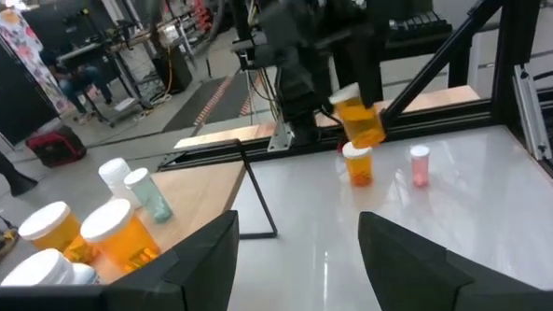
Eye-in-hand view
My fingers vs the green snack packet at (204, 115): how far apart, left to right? No green snack packet in this image
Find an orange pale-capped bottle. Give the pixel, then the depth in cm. (360, 119), 33.4 cm
